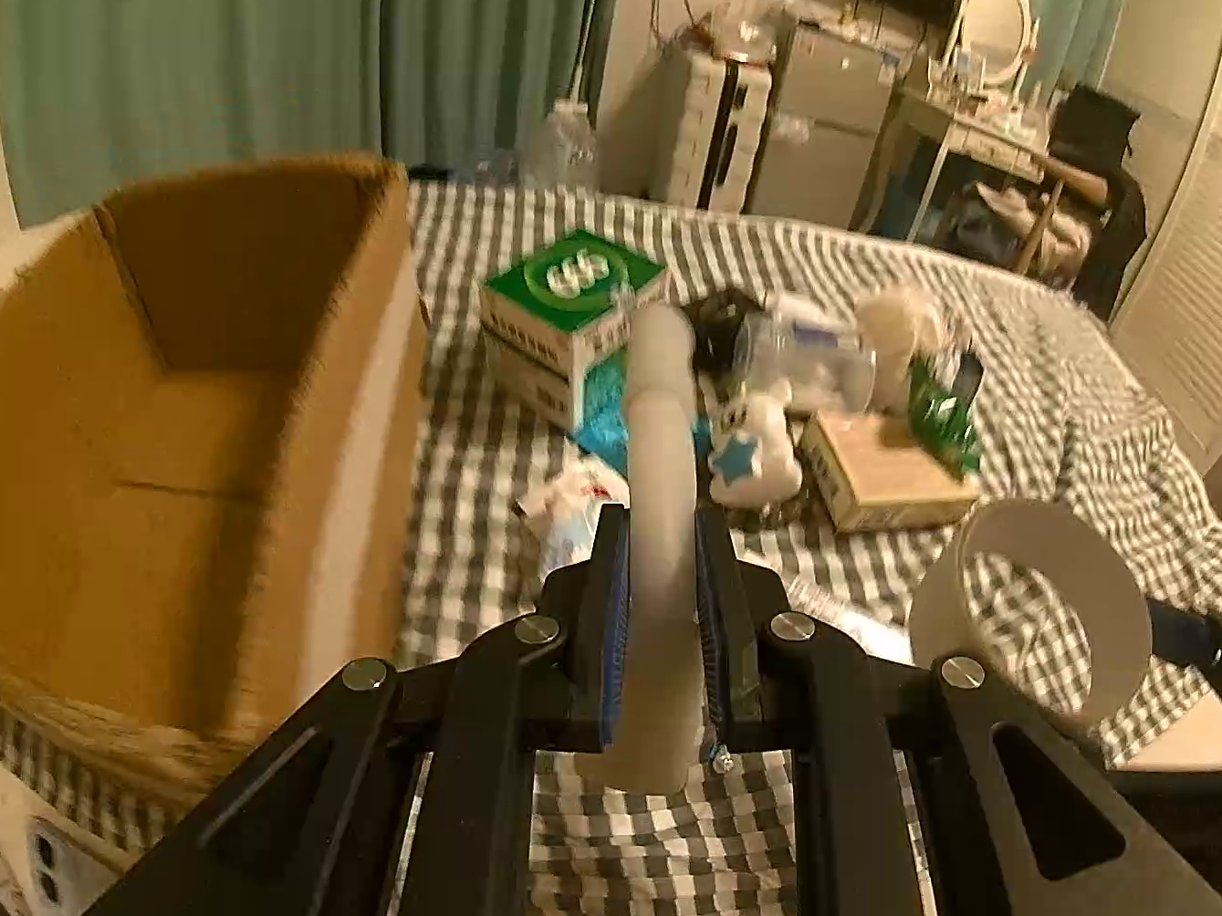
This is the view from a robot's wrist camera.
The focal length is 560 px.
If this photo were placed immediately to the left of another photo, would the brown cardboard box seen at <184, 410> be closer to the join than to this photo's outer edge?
no

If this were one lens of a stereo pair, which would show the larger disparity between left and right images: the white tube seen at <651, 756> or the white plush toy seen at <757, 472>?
the white tube

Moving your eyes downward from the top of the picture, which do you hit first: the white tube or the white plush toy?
the white plush toy

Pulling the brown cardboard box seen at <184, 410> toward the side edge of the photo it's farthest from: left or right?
right

